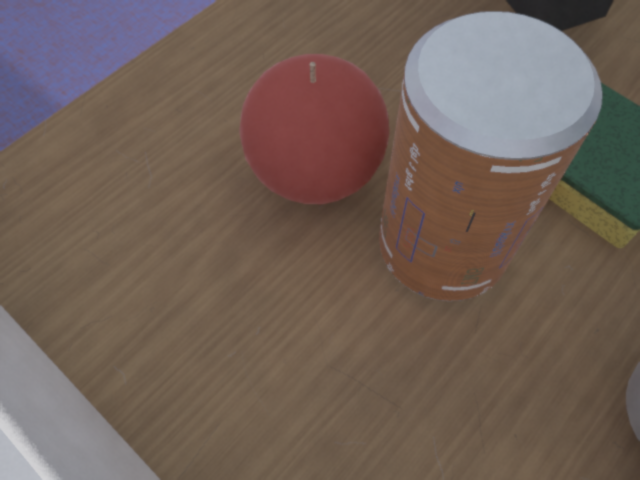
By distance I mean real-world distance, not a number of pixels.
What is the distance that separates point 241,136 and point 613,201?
184 mm

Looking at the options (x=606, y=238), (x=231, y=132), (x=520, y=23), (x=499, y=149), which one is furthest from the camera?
(x=231, y=132)

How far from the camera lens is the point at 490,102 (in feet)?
0.619

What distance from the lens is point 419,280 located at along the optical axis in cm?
27.2

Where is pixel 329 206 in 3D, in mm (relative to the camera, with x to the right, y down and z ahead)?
(5, -18, 314)

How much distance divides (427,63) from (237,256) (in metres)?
0.146

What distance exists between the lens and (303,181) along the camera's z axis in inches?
10.69

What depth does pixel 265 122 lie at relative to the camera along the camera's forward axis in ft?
0.873

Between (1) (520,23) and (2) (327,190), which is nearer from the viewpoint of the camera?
(1) (520,23)

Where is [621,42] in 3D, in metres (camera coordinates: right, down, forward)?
(0.192, -0.125, 0.371)

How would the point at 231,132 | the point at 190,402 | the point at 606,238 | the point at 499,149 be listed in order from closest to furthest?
the point at 499,149, the point at 190,402, the point at 606,238, the point at 231,132

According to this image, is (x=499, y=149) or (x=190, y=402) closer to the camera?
(x=499, y=149)

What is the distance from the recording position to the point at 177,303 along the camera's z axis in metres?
0.288

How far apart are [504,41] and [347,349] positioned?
0.492 ft

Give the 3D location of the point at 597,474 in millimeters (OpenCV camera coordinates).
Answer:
(118, 99, 248)

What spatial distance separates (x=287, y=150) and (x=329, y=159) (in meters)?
0.019

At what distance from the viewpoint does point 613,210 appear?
28.4 cm

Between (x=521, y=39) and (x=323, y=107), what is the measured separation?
0.090 m

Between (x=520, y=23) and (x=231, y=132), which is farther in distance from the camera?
(x=231, y=132)

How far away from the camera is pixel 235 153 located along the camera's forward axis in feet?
1.090

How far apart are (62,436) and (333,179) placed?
0.162 meters

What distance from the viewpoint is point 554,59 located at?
0.198 m

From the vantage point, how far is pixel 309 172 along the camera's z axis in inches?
10.53
